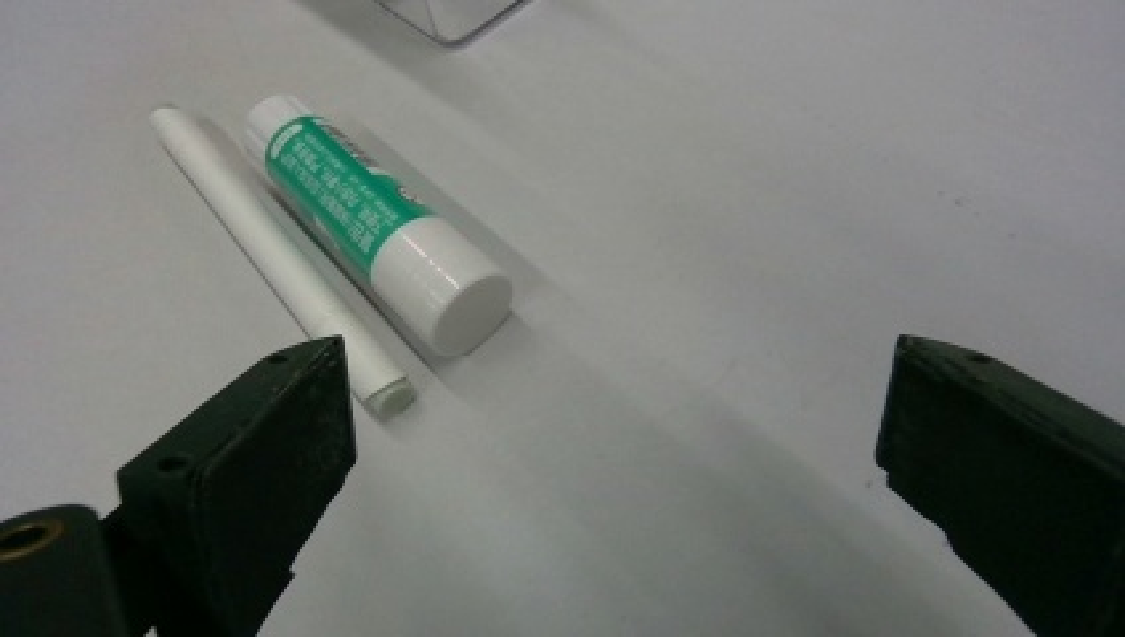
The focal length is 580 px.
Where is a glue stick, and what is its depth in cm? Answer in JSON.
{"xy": [436, 280], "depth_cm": 13.4}
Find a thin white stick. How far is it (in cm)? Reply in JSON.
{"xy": [317, 309], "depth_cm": 15.1}
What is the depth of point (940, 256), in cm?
15.0
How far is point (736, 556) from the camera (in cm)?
12.2
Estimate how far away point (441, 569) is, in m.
0.126
